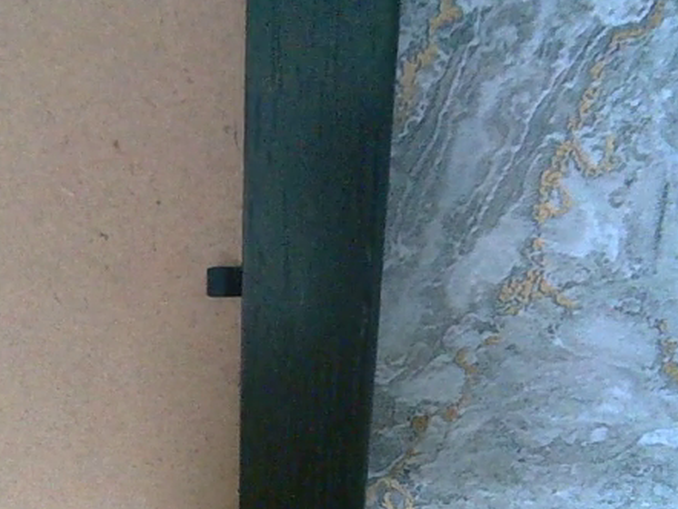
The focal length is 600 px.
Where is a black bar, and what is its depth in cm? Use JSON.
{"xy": [322, 25], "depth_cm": 7.3}
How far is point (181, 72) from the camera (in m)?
0.098
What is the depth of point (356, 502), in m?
0.085
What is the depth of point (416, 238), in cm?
9.9
